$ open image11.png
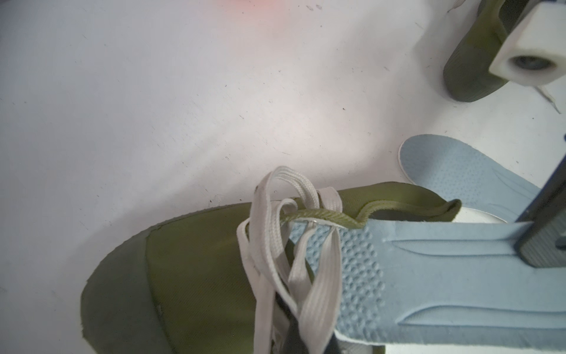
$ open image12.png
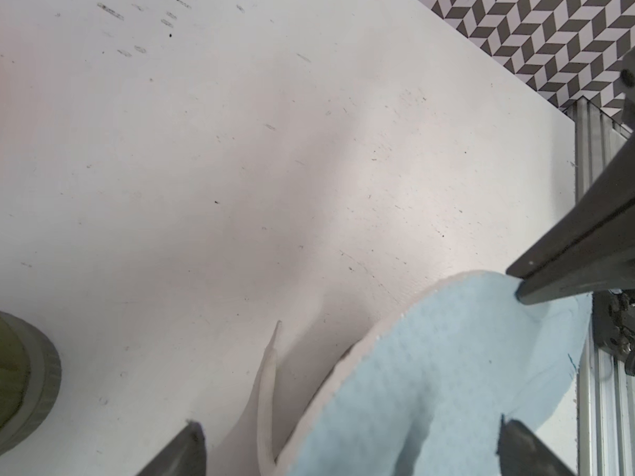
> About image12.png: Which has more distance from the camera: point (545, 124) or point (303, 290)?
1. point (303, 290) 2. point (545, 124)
2.
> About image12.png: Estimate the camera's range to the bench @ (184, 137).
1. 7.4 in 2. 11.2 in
2.
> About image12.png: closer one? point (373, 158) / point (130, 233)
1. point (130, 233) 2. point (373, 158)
1.
